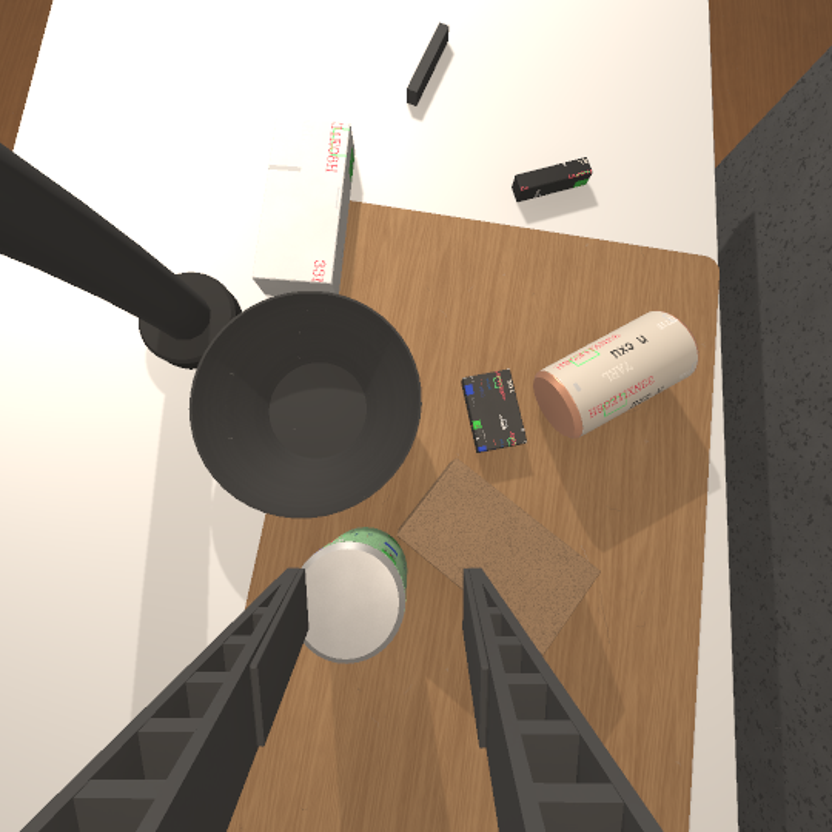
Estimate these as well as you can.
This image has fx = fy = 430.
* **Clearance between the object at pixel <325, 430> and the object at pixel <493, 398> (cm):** 5.3
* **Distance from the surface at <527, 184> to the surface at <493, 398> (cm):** 21.9
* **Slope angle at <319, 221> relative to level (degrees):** 0
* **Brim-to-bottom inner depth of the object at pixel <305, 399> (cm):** 4.6
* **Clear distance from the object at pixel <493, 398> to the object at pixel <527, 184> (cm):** 18.2
